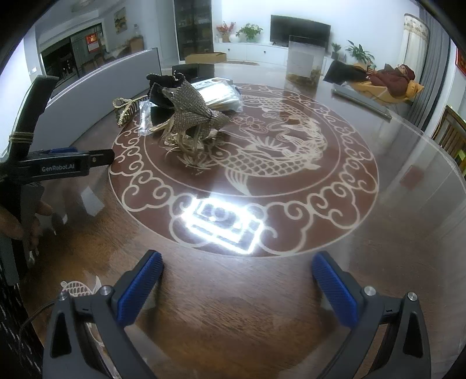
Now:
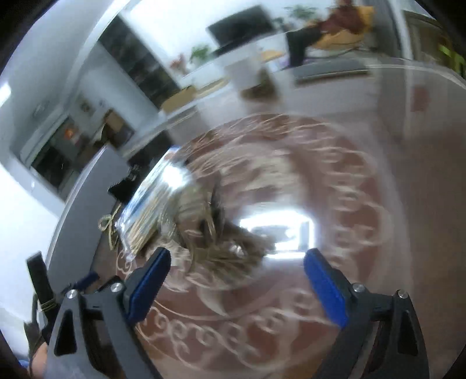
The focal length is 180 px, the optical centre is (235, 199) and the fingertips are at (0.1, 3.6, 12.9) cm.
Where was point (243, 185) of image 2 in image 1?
[282, 123]
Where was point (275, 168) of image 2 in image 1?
[310, 126]
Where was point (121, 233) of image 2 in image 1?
[144, 112]
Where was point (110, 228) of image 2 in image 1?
[127, 107]
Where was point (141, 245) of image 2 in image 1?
[163, 126]
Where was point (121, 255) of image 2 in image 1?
[127, 132]
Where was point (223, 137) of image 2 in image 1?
[267, 93]
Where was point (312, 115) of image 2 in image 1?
[341, 116]
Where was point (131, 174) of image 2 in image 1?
[174, 76]
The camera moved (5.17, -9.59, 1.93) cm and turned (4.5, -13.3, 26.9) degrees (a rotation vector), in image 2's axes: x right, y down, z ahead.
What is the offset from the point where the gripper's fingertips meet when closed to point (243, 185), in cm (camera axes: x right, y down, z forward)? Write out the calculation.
Same point in image 1: (282, 123)
Lens distortion: too large to triangulate
Depth by eye ≈ 18.9 cm
Right of the camera = (x - centre x) * depth / focal length = (243 - 235) * 18.9 / 180 = 0.8 cm
Down from the camera = (y - centre y) * depth / focal length = (185 - 199) * 18.9 / 180 = -1.5 cm
Offset = (right, down, depth) - fingertips = (0.8, -1.5, 18.9) - (0.1, 3.6, 12.9) = (0.7, -5.1, 6.0) cm
Would the fingertips close on that exact spot? no
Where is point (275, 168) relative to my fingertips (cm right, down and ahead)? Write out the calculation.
Same point in image 1: (310, 126)
Lens distortion: too large to triangulate
Depth by eye ≈ 18.0 cm
Right of the camera = (x - centre x) * depth / focal length = (275 - 235) * 18.0 / 180 = 4.0 cm
Down from the camera = (y - centre y) * depth / focal length = (168 - 199) * 18.0 / 180 = -3.1 cm
Offset = (right, down, depth) - fingertips = (4.0, -3.1, 18.0) - (0.1, 3.6, 12.9) = (3.9, -6.7, 5.1) cm
Would the fingertips close on that exact spot? no
